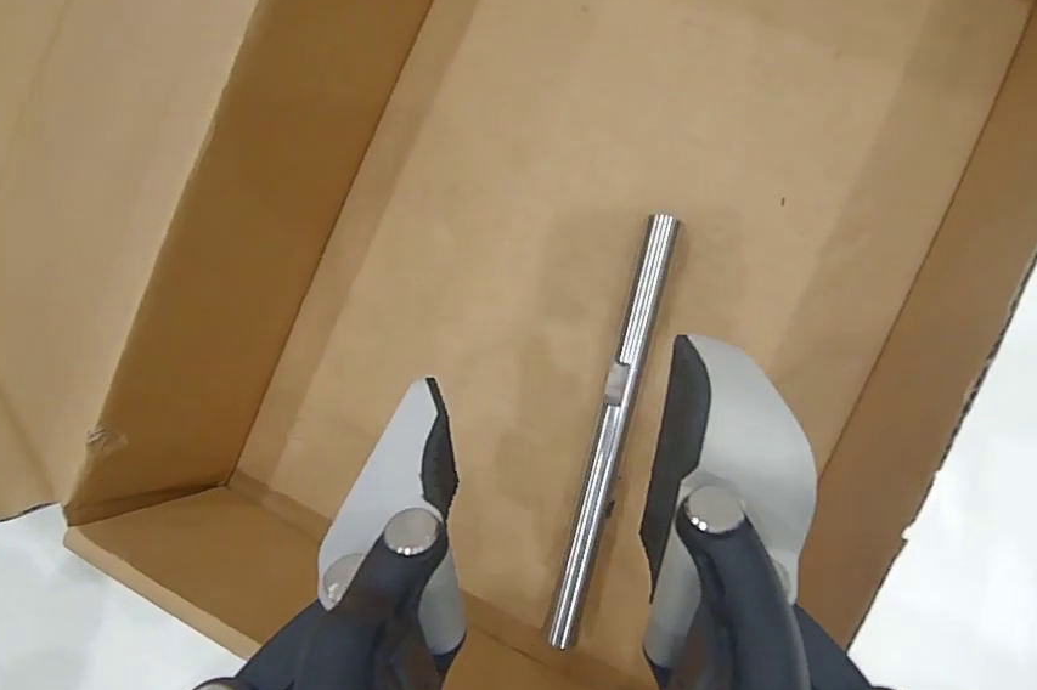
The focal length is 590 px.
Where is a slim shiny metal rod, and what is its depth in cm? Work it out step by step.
Position in the image: (618, 416)
Endpoints: (559, 649), (664, 214)
Span in pixels = sqrt((664 - 559)**2 + (649 - 214)**2) = 447 px
True span ~ 15.1 cm
Depth = focal length * true span / span in pixels = 590 * 15.1 / 447 = 19.9 cm
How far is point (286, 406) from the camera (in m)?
0.231
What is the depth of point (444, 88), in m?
0.234
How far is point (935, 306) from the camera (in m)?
0.172
